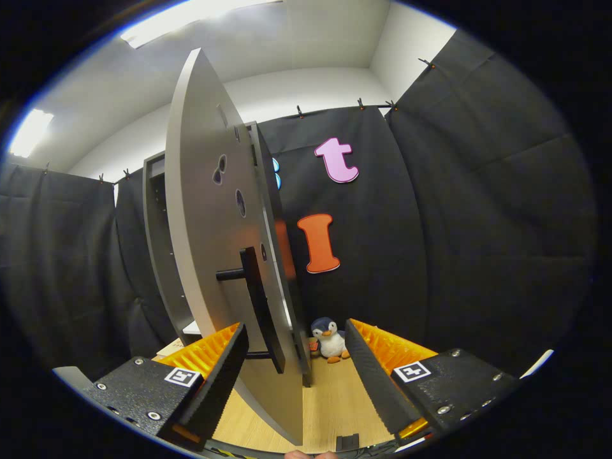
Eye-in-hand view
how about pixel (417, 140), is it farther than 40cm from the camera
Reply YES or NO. YES
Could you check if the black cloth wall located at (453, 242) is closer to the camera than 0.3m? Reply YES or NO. NO
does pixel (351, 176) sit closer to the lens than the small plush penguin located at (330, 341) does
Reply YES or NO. NO
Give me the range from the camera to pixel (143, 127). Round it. About 1.25m.
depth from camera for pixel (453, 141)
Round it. I'd say 0.64m.
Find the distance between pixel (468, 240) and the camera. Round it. About 0.69m.
